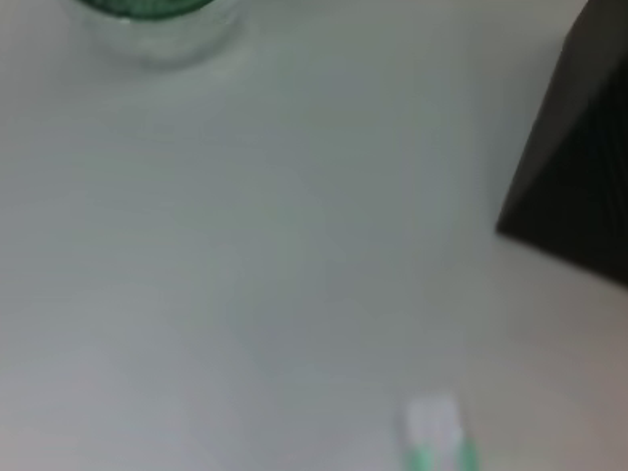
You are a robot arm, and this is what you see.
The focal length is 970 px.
What's the 3D distance pixel (425,21) to pixel (44,175)? I need it in inches. A rough figure will do. Answer in JSON. Answer: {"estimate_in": 5}
Need the farther of pixel (425,21) and pixel (285,433) from the camera. Answer in JSON. Answer: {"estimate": "pixel (425,21)"}
What's the depth to pixel (572,56)? I need it in inches. A rough figure will do. Answer in JSON. Answer: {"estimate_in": 10}
Report the depth value at pixel (79,369). I need it in inches. A rough figure will do. Answer in JSON. Answer: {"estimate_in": 10}
